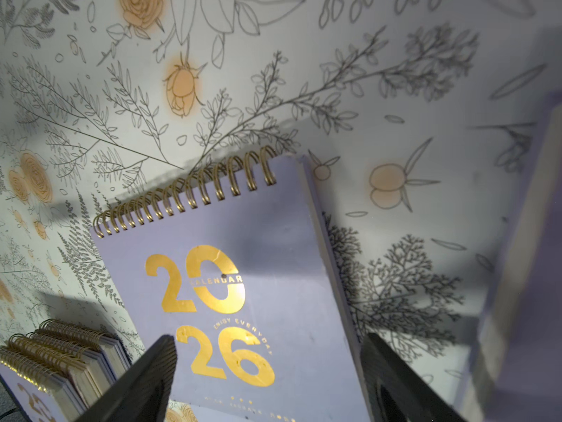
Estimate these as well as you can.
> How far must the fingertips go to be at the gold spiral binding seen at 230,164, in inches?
About 2.8 in
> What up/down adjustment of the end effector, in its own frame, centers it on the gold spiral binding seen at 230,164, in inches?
2.4 in up
